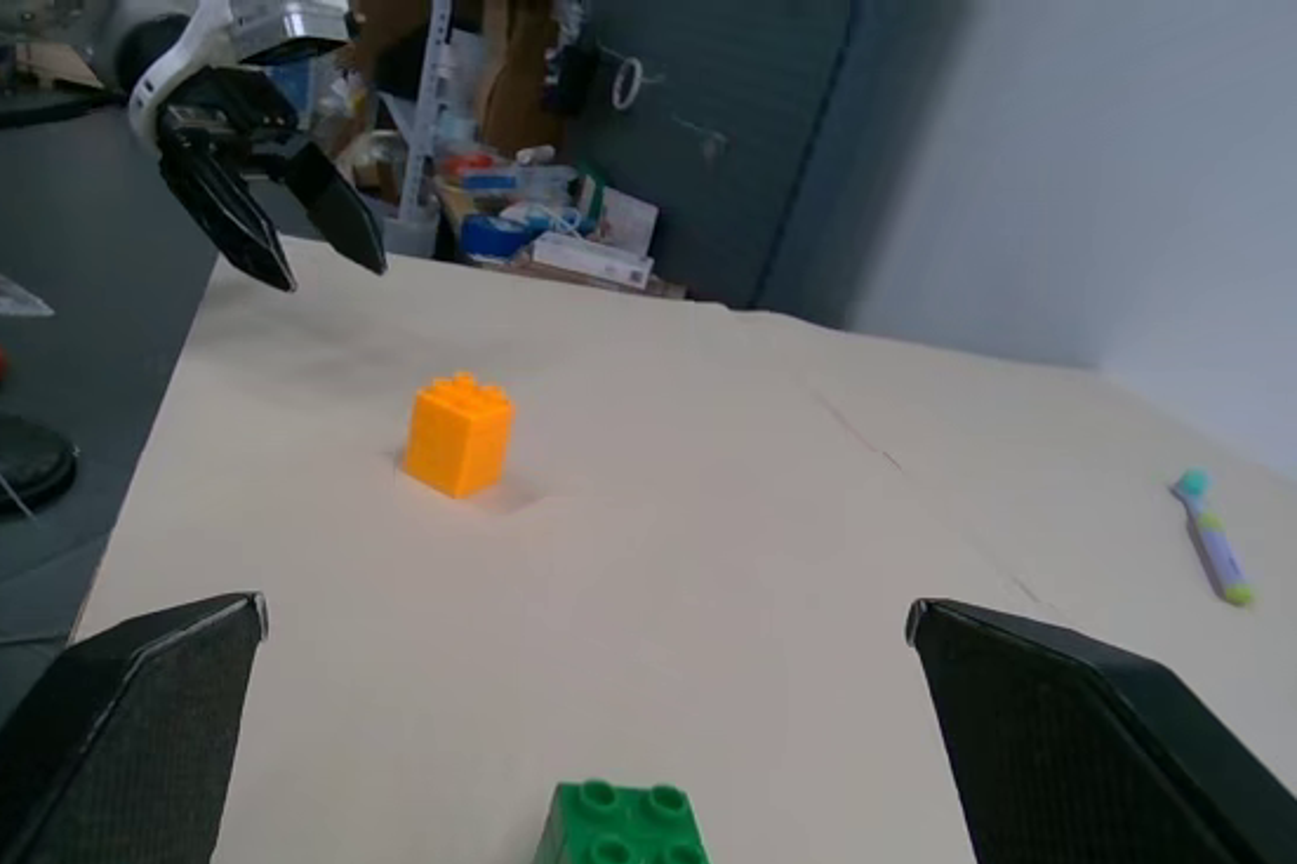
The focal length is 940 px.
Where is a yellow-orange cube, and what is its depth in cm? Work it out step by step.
Position in the image: (462, 422)
Edge pixels: (449, 492), (469, 372)
Span in the image = sqrt((469 - 449)**2 + (492 - 372)**2) = 122 px
True span ~ 5.0 cm
Distance from the camera = focal length * true span / span in the image = 940 * 5.0 / 122 = 38.5 cm
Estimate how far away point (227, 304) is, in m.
0.500
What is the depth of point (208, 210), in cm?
41.2
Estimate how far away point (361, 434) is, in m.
0.409
